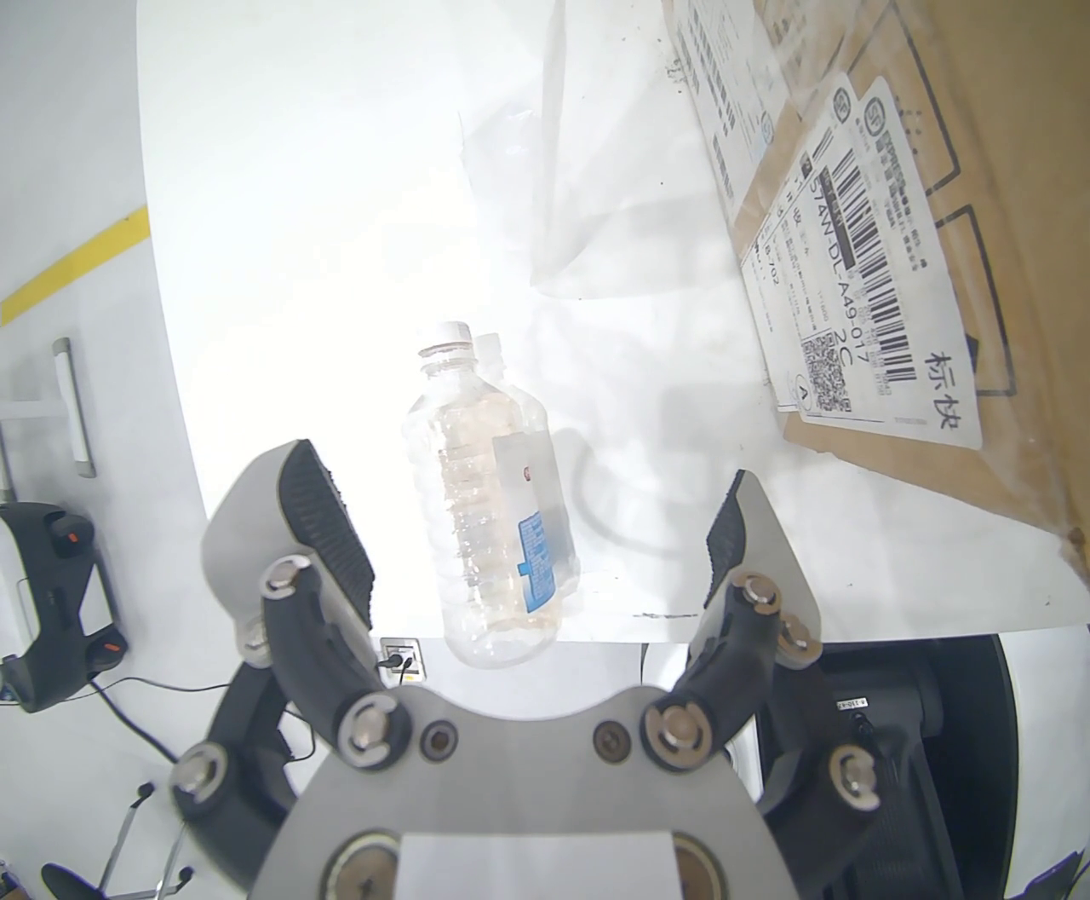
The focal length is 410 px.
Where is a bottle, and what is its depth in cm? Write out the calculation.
Location: (467, 445)
Edges: (422, 505), (531, 482)
Span in the image = sqrt((531 - 422)**2 + (505 - 482)**2) = 111 px
True span ~ 5.2 cm
Distance from the camera = focal length * true span / span in the image = 410 * 5.2 / 111 = 19.2 cm
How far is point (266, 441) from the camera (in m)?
0.315
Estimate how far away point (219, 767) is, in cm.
6.0
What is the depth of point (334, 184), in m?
0.275
